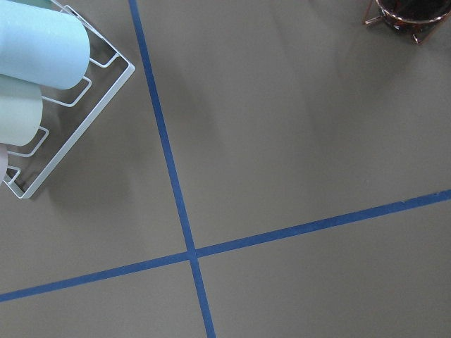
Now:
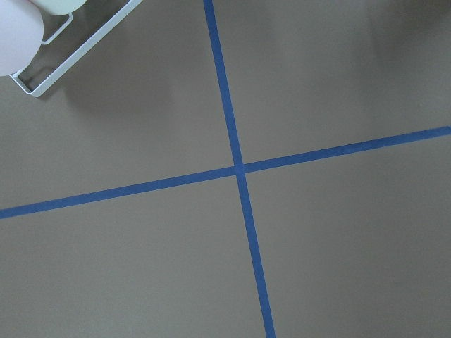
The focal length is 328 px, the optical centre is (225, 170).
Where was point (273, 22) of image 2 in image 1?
[214, 114]
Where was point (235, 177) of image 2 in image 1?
[188, 262]
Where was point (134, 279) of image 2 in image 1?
out of view
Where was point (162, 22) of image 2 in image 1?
[120, 125]
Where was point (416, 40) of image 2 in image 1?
[357, 116]
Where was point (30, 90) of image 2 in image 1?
[23, 193]
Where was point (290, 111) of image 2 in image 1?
[235, 197]
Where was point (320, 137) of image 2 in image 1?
[266, 220]
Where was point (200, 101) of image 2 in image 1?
[154, 193]
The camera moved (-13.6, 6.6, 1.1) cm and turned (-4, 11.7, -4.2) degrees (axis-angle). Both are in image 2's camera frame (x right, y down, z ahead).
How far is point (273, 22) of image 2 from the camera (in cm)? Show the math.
Same point in image 1: (214, 114)
Lens distortion: small
Without the rotation = (214, 114) rotated by (4, -11.7, 4.2) degrees = (150, 85)
Disparity in x = 150 - 273 = -123 px
Pixels from centre = 150 - 225 = -75 px
Depth = (focal length × move right - pixels from centre × move ahead) / disparity = (328 × (-13.6) - (-75) × 1.1) / (-123) = (-4460.8 - (-82.5)) / (-123) = -4378.3 / (-123) = 35.6 cm
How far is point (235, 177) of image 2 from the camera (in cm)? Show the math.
Same point in image 1: (188, 262)
Lens distortion: small
Without the rotation = (188, 262) rotated by (4, -11.7, 4.2) degrees = (113, 236)
Disparity in x = 113 - 235 = -122 px
Pixels from centre = 113 - 225 = -112 px
Depth = (focal length × move right - pixels from centre × move ahead) / disparity = (328 × (-13.6) - (-112) × 1.1) / (-122) = (-4460.8 - (-123.2)) / (-122) = -4337.6 / (-122) = 35.6 cm
